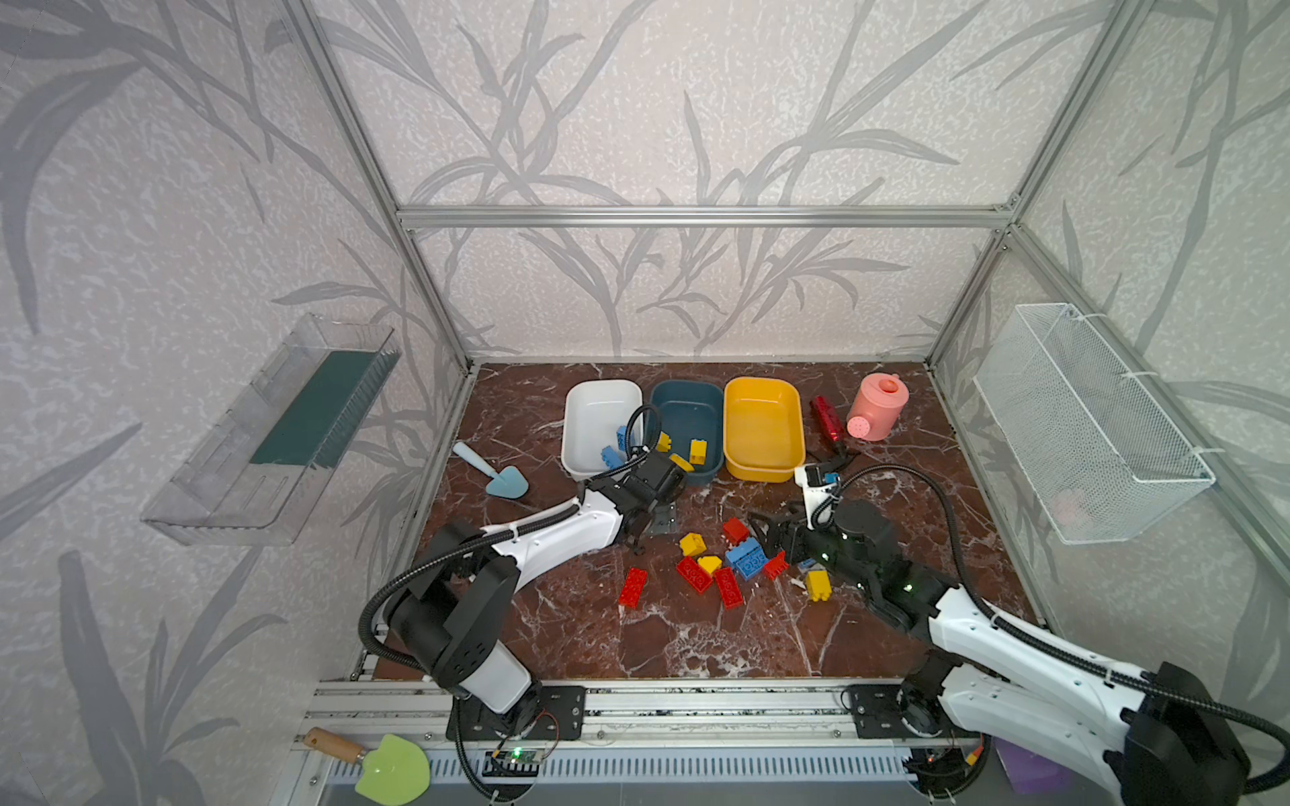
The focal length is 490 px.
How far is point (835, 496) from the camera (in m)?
0.690
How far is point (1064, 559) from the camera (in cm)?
87.3
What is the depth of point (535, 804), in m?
0.690
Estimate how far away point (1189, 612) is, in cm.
65.5
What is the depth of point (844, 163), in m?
0.907
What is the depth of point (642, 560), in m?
0.909
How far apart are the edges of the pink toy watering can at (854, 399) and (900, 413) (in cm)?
9.9
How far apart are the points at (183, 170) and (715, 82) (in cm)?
72.2
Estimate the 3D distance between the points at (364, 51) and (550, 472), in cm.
77.0
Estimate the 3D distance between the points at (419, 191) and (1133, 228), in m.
1.198
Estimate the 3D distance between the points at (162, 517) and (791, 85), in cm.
102.4
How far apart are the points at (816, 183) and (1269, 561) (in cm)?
80.9
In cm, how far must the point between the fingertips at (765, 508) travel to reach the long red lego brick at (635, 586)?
26.9
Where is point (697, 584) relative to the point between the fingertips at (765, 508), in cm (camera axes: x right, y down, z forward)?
-10.8, 14.4, 5.4
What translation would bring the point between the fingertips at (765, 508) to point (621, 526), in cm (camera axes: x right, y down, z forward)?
-21.4, -1.4, -17.7
